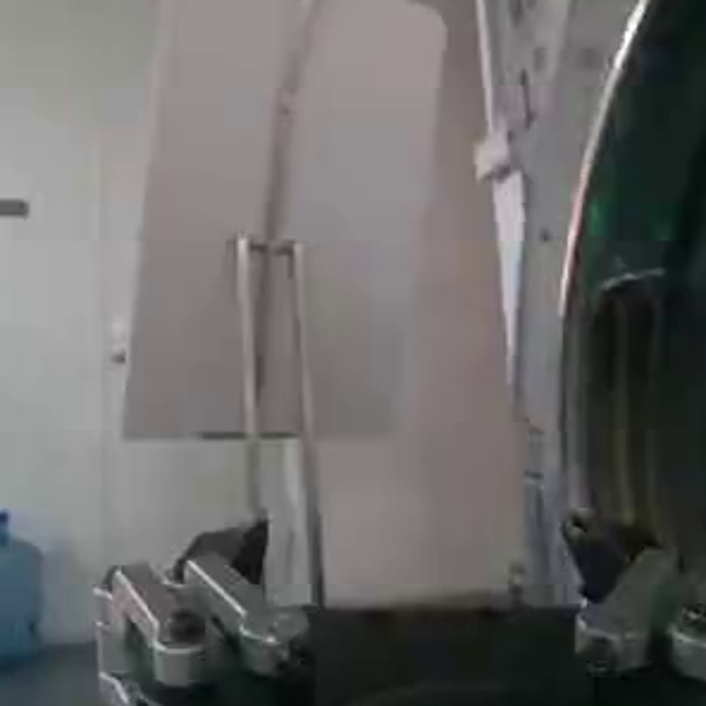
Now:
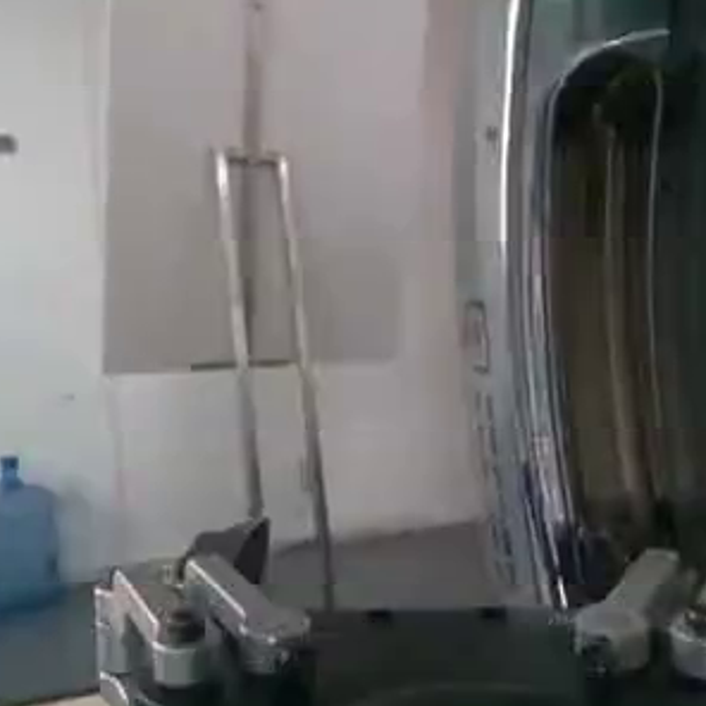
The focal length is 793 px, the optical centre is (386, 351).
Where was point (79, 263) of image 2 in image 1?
[83, 325]
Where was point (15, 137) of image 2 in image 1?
[29, 203]
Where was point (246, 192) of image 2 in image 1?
[264, 276]
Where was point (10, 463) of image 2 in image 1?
[1, 519]
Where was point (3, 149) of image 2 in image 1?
[16, 213]
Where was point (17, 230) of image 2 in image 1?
[25, 290]
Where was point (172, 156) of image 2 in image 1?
[200, 240]
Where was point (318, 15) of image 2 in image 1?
[339, 120]
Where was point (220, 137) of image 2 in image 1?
[242, 225]
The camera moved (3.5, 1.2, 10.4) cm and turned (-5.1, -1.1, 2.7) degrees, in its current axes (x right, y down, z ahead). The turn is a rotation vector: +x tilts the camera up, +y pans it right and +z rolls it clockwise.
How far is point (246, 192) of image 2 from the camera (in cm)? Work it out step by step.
Same point in image 1: (264, 276)
Lens distortion: small
Without the rotation = (264, 276) rotated by (5.1, 1.1, -2.7) degrees = (273, 210)
Parallax in x = 273 - 246 = 27 px
Pixels from centre = 273 - 386 = -113 px
Depth = (focal length * move right - pixels from centre * move ahead) / parallax = (793 * 3.5 - (-113) * 10.4) / 27 = (2775.5 - (-1175.2)) / 27 = 3950.7 / 27 = 146.3 cm
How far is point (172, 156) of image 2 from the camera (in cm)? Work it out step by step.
Same point in image 1: (200, 240)
Lens distortion: small
Without the rotation = (200, 240) rotated by (5.1, 1.1, -2.7) degrees = (206, 176)
Parallax in x = 206 - 172 = 34 px
Pixels from centre = 206 - 386 = -180 px
Depth = (focal length * move right - pixels from centre * move ahead) / parallax = (793 * 3.5 - (-180) * 10.4) / 34 = (2775.5 - (-1872)) / 34 = 4647.5 / 34 = 136.7 cm
